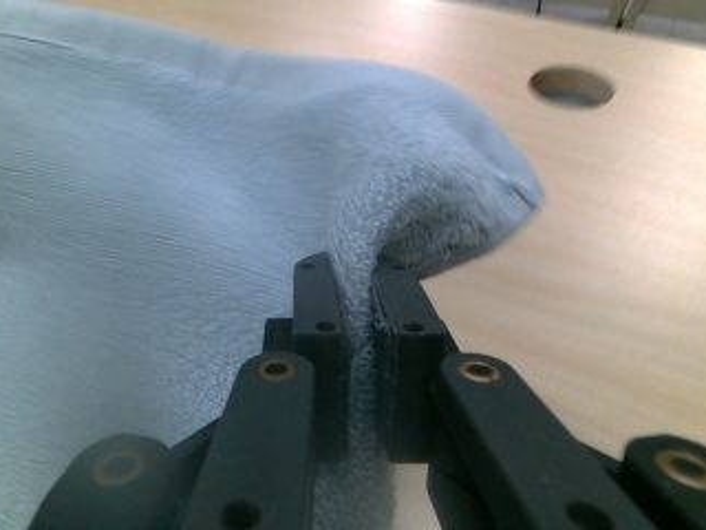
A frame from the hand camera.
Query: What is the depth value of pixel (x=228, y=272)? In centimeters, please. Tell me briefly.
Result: The camera's distance to pixel (x=228, y=272) comes out to 14.8 centimeters.
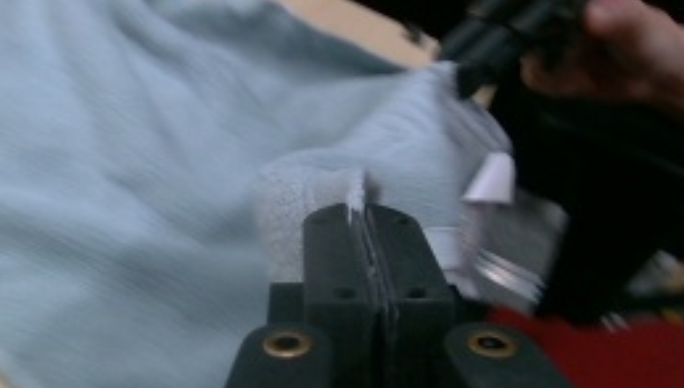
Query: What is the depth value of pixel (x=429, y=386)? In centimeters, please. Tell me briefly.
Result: The camera's distance to pixel (x=429, y=386) comes out to 8.0 centimeters.
